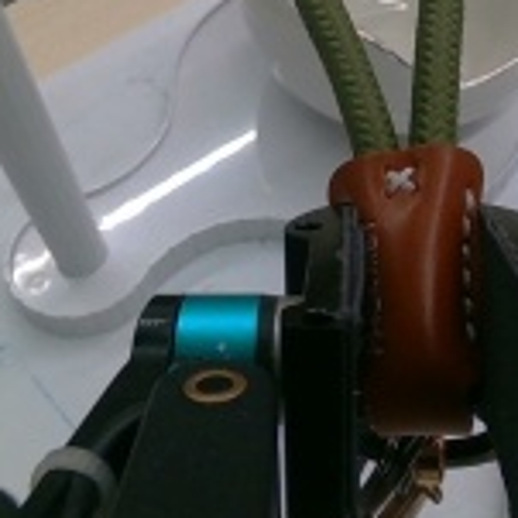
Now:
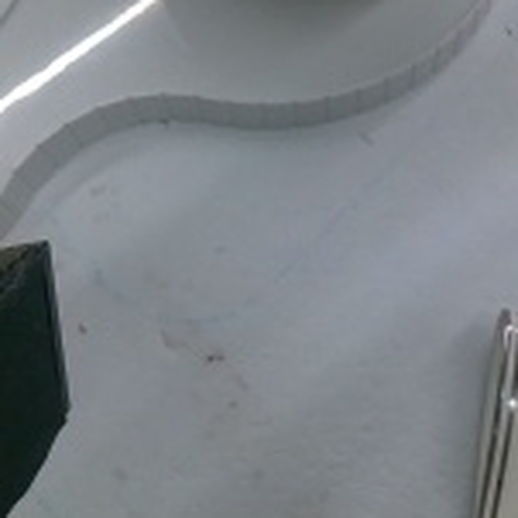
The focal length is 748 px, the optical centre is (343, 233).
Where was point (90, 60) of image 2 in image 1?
[212, 190]
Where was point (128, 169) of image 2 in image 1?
[232, 274]
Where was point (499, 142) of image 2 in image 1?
out of view
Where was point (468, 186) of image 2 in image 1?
hidden
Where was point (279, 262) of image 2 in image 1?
hidden
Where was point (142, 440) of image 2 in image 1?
hidden
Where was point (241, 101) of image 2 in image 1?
hidden
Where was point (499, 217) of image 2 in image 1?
out of view
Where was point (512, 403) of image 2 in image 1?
out of view
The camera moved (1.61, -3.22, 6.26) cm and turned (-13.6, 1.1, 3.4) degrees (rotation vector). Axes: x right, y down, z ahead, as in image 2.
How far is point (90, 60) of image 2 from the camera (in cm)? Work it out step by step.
Same point in image 1: (212, 190)
Lens distortion: small
Corrected for the turn = (212, 190) rotated by (13.6, -1.1, -3.4) degrees = (183, 14)
Parallax in x = 183 - 90 = 93 px
Pixels from centre = 183 - 343 = -160 px
Depth = (focal length · move right - pixels from centre · move ahead) / parallax = (748 · 1.61 - (-160) · 6.26) / 93 = (1204.28 - (-1001.6)) / 93 = 2205.88 / 93 = 23.7 cm
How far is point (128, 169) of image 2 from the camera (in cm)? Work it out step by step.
Same point in image 1: (232, 274)
Lens distortion: small
Corrected for the turn = (232, 274) rotated by (13.6, -1.1, -3.4) degrees = (213, 102)
Parallax in x = 213 - 128 = 85 px
Pixels from centre = 213 - 343 = -130 px
Depth = (focal length · move right - pixels from centre · move ahead) / parallax = (748 · 1.61 - (-130) · 6.26) / 85 = (1204.28 - (-813.8)) / 85 = 2018.08 / 85 = 23.7 cm
